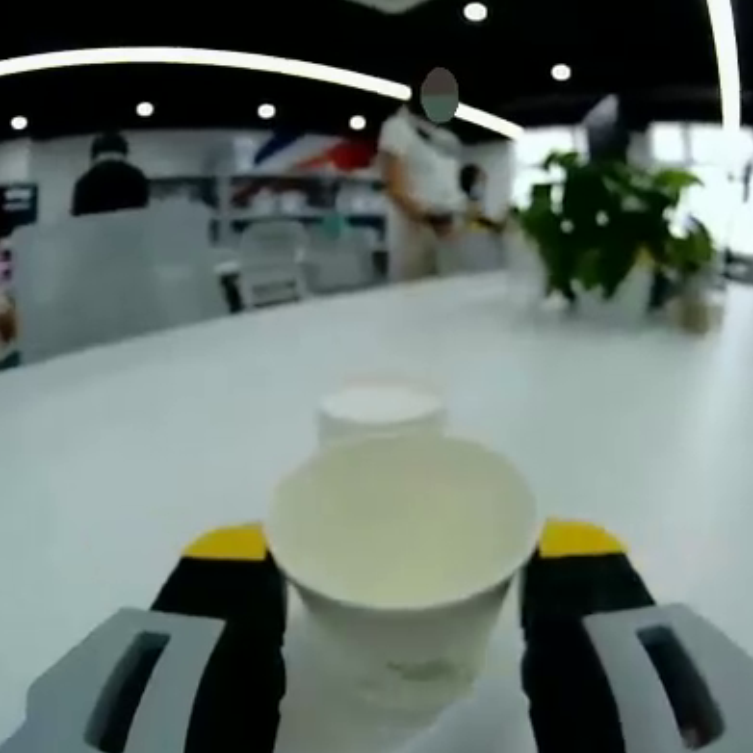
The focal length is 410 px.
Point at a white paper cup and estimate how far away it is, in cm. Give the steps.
Pixel: (370, 405)
Opposite edges: (318, 414), (441, 401)
Span in the image = sqrt((441 - 318)^2 + (414 - 401)^2) = 124 px
Actual span: about 5.0 cm
Depth = focal length * actual span / span in the image = 410 * 5.0 / 124 = 16.5 cm
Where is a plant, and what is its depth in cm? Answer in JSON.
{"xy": [609, 220], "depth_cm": 52.4}
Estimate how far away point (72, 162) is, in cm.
326.6
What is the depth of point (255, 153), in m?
4.807
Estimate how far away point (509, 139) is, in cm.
544.8
